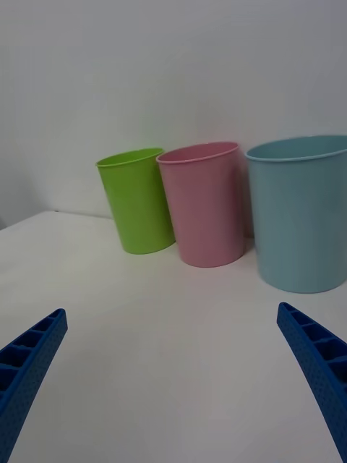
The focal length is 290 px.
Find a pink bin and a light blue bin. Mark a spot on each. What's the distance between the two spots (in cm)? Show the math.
Pink bin: pixel (202, 193), depth: about 51.0 cm
Light blue bin: pixel (299, 201), depth: about 39.6 cm
Gap in the image plane: about 12.6 cm
Depth gap = 51.0 - 39.6 = 11.4 cm
Total distance = sqrt(gap in the image plane^2 + depth gap^2) = sqrt(12.6^2 + 11.4^2) = 17.0 cm
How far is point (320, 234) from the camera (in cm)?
41.4
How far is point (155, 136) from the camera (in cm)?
69.6
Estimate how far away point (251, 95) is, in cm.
52.8
